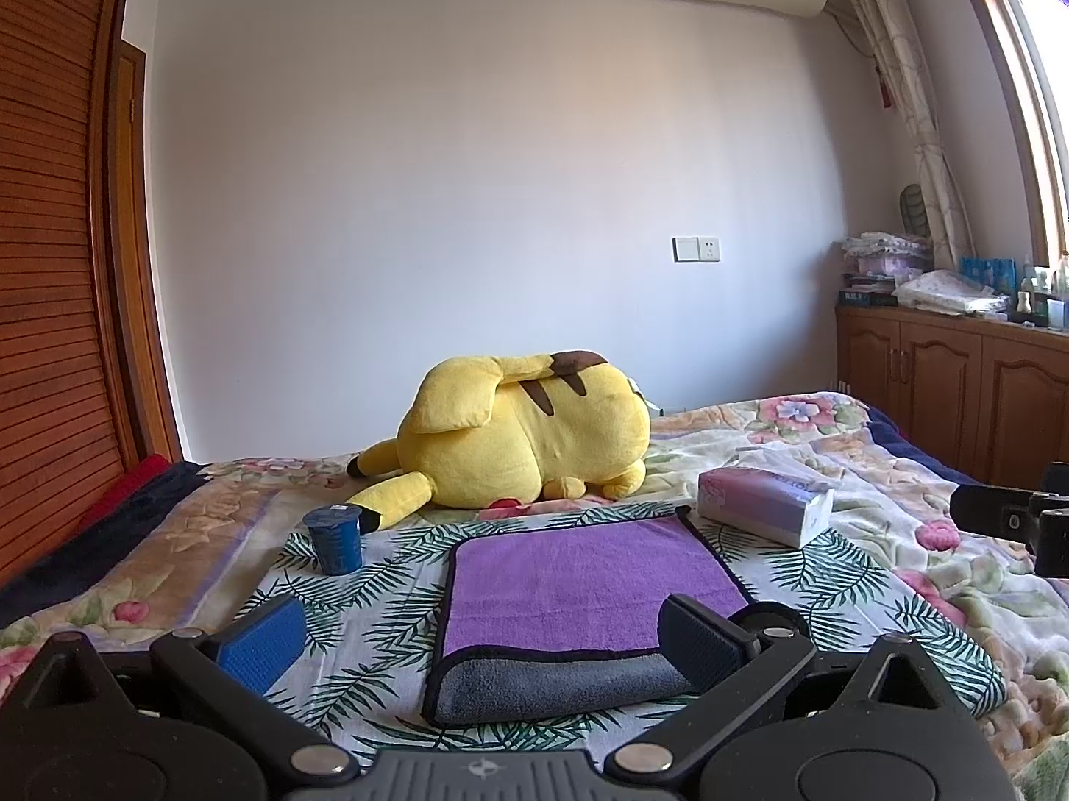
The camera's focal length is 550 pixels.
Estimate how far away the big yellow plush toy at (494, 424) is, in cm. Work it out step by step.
Physical span ≈ 21.7 cm
Endpoints: (486, 357), (504, 500)
Span in the image = √((504 - 486)² + (500 - 357)²) = 144 px
Distance = focal length × physical span / span in the image = 550 × 21.7 / 144 = 82.9 cm
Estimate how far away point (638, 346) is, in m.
1.803
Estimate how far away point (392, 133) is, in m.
1.575
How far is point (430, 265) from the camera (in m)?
1.727
